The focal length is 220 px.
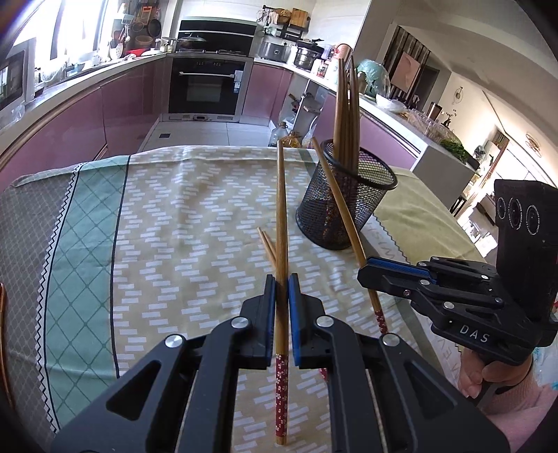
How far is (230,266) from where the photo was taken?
0.190 meters

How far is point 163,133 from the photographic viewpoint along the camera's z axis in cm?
169.0

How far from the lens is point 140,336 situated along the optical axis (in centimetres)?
12.1

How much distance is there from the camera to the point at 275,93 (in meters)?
2.016

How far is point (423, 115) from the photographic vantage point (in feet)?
2.573

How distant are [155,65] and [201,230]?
77.00 inches

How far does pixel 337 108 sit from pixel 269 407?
0.950ft

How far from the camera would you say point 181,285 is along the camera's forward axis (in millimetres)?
163

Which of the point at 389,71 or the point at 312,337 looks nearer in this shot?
the point at 312,337

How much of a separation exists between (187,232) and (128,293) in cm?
8.5

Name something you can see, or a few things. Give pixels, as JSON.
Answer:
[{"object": "round black wire-mesh holder", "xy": [318, 214]}, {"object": "table", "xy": [87, 216]}]

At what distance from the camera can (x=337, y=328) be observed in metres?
0.073

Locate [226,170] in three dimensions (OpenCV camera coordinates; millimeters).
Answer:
(-74, -75, 282)

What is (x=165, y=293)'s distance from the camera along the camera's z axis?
0.153 m

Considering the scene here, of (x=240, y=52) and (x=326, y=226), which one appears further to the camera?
(x=240, y=52)

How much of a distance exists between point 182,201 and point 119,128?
1150mm

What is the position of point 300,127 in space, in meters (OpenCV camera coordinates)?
(0.168, -0.810, 1.644)

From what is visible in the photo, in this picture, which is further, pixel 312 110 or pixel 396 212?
pixel 312 110
